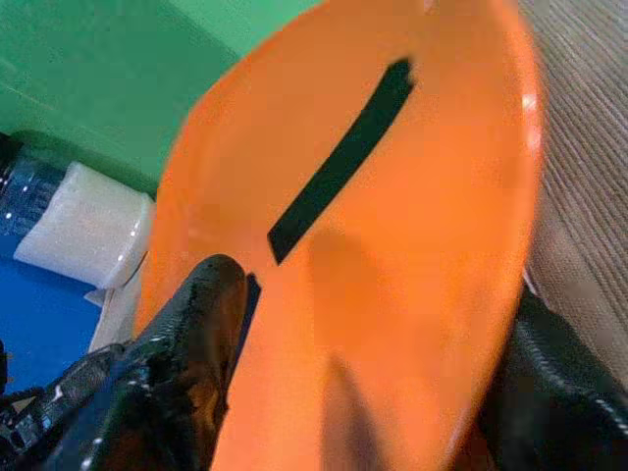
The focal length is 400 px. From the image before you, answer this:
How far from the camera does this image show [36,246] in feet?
1.28

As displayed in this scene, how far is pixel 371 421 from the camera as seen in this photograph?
0.09 meters

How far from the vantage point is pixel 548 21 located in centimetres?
13.3

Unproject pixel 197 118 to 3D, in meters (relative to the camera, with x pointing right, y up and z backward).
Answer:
(-0.072, 0.070, -0.244)

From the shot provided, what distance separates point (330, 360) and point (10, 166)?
1.302 feet

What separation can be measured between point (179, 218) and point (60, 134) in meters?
0.25

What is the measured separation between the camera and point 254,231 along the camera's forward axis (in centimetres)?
18.0

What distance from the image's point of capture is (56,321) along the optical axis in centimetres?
43.0

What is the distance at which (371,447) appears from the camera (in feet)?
0.28

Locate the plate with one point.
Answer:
[392, 245]

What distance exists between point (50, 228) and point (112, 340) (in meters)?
0.13

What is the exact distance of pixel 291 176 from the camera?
169mm

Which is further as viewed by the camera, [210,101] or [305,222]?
[210,101]

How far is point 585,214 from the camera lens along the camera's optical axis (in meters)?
0.10

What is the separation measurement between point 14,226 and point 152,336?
40.6 cm

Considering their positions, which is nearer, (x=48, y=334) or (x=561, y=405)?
(x=561, y=405)

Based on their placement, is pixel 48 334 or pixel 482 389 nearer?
pixel 482 389

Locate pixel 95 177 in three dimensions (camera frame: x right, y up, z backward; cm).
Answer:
(-22.4, 5.6, -40.4)
